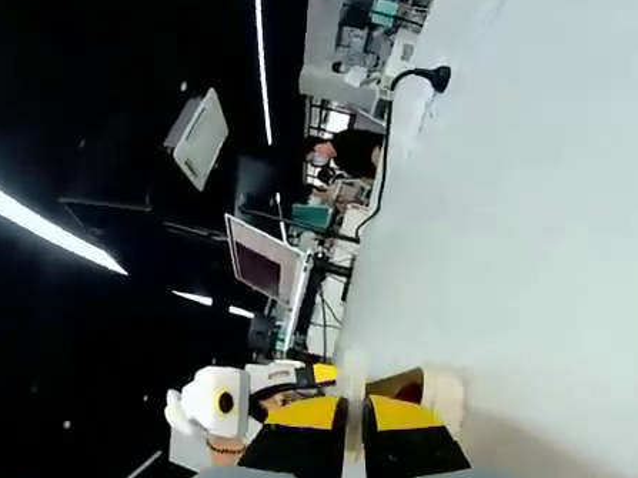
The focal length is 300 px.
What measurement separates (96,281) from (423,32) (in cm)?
300.5

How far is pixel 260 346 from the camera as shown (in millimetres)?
4135

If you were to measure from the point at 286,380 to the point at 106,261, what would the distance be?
2.200 m

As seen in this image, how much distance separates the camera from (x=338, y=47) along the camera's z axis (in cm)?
481.5

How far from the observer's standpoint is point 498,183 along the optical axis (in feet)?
0.569

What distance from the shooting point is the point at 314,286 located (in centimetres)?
72.9

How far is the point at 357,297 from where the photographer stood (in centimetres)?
65.8

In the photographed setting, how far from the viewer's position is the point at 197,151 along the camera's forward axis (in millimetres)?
3093

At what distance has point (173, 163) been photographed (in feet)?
9.971

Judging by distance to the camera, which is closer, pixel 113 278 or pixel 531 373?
pixel 531 373

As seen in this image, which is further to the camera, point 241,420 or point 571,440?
point 241,420

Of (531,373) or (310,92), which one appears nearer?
(531,373)

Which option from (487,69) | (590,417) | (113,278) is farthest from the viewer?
(113,278)

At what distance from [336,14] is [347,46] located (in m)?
0.673

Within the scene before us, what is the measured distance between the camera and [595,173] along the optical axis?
8.5 centimetres

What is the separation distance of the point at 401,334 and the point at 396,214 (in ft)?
0.822

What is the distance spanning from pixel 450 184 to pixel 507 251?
13.6 cm

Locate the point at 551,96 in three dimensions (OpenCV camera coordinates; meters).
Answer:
(0.131, -0.088, 0.122)

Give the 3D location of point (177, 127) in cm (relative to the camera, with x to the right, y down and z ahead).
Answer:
(-149.1, -116.5, 275.4)

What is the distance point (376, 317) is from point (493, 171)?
0.956 ft

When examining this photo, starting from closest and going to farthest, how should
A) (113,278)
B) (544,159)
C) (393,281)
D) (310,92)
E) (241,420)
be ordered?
(544,159), (241,420), (393,281), (113,278), (310,92)

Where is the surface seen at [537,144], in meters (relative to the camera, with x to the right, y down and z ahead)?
(0.122, -0.057, 0.134)

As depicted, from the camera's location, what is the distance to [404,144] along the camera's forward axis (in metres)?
0.584
